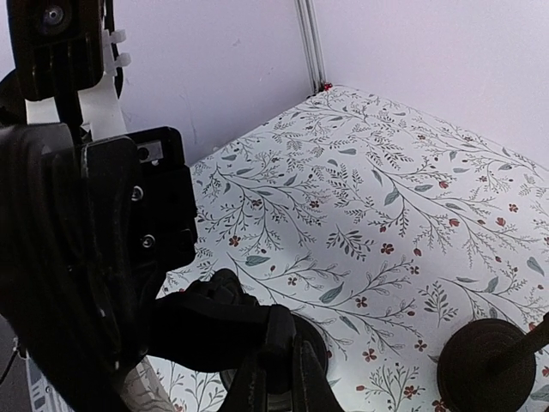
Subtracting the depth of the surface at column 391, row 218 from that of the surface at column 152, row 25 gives 7 centimetres.
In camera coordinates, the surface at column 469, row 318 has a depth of 25 centimetres.
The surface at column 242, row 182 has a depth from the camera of 50 centimetres.
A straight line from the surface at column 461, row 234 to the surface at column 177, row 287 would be 38 centimetres long.
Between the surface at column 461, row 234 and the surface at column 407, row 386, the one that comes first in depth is the surface at column 407, row 386.
